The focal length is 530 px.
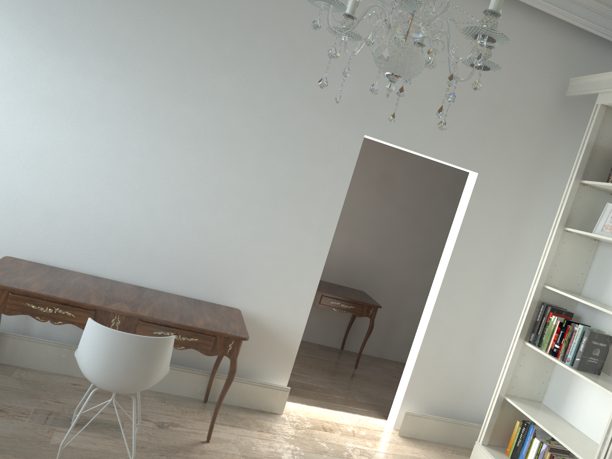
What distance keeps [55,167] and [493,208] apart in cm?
297

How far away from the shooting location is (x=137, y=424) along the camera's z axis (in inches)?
114

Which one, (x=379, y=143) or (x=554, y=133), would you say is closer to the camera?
(x=554, y=133)

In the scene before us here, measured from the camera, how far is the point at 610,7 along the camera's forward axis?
3.65 meters

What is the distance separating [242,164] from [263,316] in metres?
1.04

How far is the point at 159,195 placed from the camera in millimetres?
3350

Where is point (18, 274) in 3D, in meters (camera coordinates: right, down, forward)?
(-1.56, 0.24, 2.88)

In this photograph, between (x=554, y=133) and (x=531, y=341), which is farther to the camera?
(x=554, y=133)

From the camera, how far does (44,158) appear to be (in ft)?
10.4

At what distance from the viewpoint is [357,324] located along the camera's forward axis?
557 centimetres

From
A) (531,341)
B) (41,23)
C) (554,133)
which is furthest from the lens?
(554,133)

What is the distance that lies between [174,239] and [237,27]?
1.40 metres

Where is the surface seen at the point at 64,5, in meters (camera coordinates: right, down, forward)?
(-1.39, -1.29, 3.06)

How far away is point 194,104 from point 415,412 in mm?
2678

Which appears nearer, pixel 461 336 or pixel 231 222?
pixel 231 222

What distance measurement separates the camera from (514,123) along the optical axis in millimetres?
3809

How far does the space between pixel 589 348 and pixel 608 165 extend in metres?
1.25

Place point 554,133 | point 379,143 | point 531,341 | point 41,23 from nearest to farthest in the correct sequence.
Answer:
point 41,23 → point 531,341 → point 554,133 → point 379,143

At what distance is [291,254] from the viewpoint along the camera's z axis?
360cm

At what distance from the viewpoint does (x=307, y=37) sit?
3391 mm

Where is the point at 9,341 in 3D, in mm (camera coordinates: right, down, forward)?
(-1797, 679, 3209)

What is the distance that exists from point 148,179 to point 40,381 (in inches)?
53.7

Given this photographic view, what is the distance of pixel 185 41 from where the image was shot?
10.6ft
